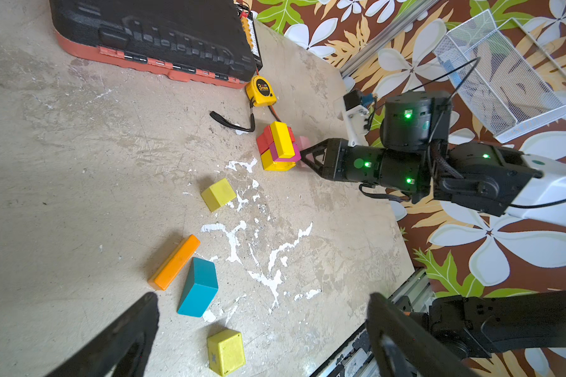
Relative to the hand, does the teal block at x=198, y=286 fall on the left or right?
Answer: left
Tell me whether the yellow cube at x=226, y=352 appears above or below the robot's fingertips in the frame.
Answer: below
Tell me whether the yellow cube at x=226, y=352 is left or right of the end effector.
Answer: left
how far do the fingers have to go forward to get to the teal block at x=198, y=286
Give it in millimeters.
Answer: 99 mm
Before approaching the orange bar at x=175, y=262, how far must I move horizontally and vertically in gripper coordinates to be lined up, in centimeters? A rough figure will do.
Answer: 9 cm left / 8 cm down
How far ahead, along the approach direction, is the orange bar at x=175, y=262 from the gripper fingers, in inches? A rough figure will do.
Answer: 4 in
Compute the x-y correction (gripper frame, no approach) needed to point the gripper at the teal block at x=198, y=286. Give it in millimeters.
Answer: 69 mm left / 107 mm down
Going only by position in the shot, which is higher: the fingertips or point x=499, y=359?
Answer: the fingertips
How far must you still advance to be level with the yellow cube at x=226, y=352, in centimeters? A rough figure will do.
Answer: 7 cm
